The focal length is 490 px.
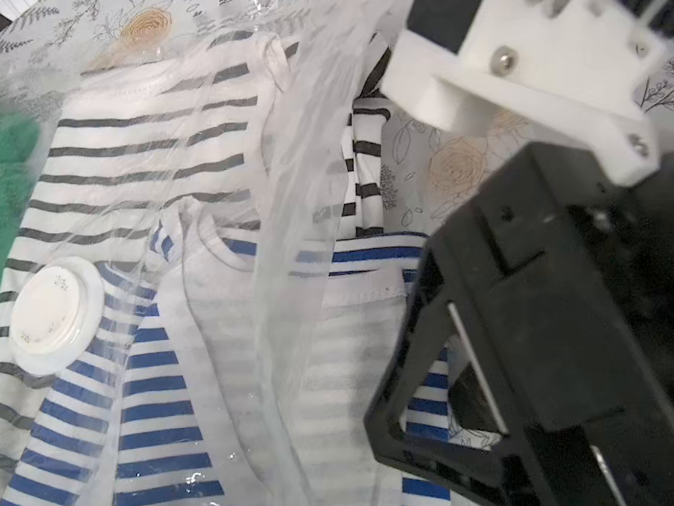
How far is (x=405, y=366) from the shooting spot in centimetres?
14.7

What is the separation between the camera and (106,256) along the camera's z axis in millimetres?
237

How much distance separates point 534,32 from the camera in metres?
0.116

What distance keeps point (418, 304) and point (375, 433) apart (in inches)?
1.61

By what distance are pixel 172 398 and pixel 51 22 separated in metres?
0.316

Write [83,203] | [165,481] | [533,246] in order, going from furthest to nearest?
[83,203] → [165,481] → [533,246]

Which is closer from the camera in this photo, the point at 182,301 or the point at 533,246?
the point at 533,246

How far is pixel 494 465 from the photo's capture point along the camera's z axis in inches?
5.00

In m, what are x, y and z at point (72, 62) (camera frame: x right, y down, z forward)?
(-0.183, -0.122, 0.331)

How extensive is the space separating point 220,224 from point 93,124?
131 millimetres

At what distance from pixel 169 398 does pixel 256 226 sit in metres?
0.078

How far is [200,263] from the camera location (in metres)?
0.206

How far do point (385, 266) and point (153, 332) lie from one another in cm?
9.7

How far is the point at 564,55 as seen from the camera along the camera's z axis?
0.115 meters

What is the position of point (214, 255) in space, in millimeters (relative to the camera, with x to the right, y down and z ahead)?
(-53, 1, 206)

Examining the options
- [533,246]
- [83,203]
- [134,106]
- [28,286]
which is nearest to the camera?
[533,246]

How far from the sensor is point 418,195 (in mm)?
233

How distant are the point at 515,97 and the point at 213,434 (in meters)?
0.144

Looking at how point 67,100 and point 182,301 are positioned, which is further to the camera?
point 67,100

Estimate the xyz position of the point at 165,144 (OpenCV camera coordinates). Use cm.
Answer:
(-9.4, -5.5, 26.5)

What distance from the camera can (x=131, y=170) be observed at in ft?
0.862

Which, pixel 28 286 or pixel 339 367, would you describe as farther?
pixel 28 286

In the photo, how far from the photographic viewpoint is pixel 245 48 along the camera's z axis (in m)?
0.283
